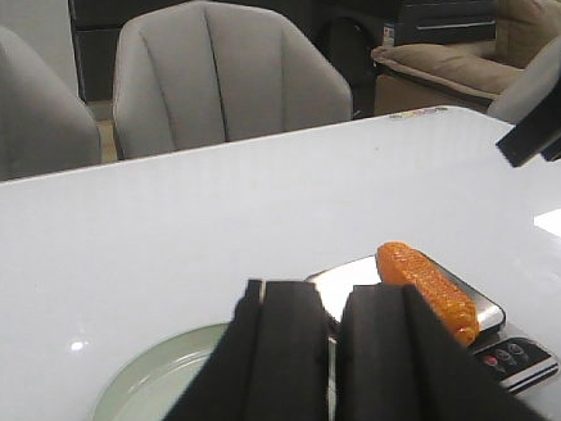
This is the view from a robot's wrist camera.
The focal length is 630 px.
distance camera to the spot at pixel (103, 241):
718 millimeters
the spot at pixel (425, 349) or the spot at pixel (284, 163) in front:
the spot at pixel (425, 349)
the spot at pixel (469, 275) vs the spot at pixel (494, 159) closest:
the spot at pixel (469, 275)
the spot at pixel (530, 340) camera range:
514 millimeters
estimated 3D distance, the spot at pixel (530, 340) to the spot at pixel (168, 333):
309 millimeters
distance the spot at pixel (103, 241) to the spot at pixel (425, 349):
661 millimeters
